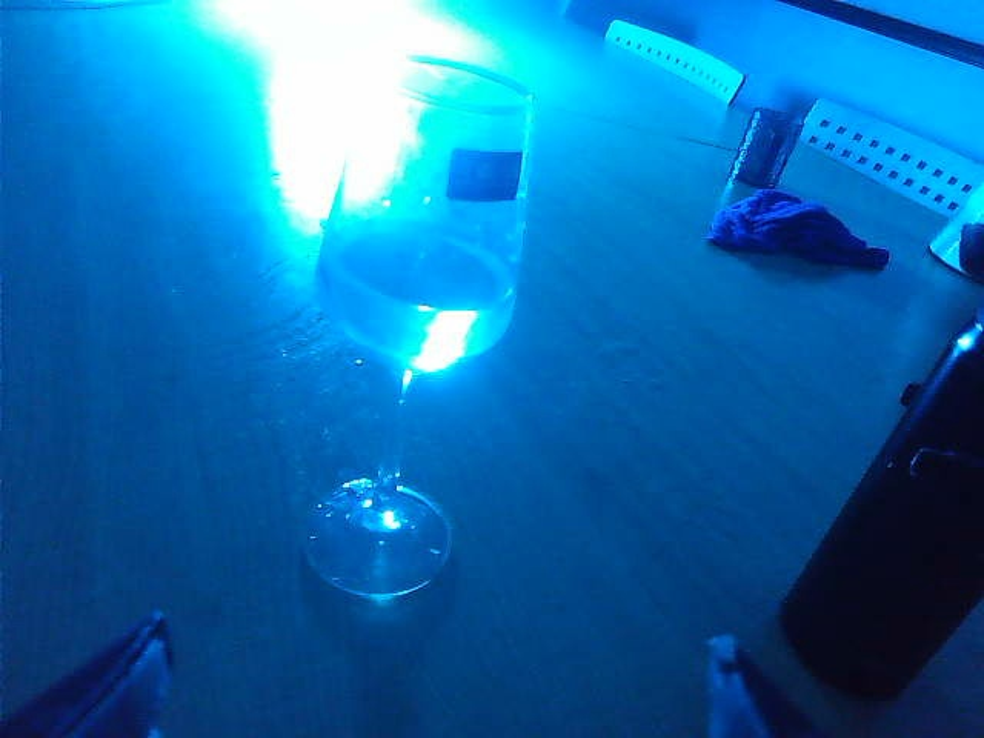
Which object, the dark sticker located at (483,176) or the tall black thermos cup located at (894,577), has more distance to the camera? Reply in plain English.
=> Given the dark sticker located at (483,176) and the tall black thermos cup located at (894,577), the farther one from the lens is the tall black thermos cup.
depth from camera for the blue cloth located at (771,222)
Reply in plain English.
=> From the lens, the blue cloth located at (771,222) is about 79.1 cm away.
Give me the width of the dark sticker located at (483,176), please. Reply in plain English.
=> Side to side, the width of the dark sticker located at (483,176) is about 1.5 cm.
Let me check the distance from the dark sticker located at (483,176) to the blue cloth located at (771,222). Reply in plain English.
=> Between the dark sticker located at (483,176) and the blue cloth located at (771,222), the distance is 65.7 cm.
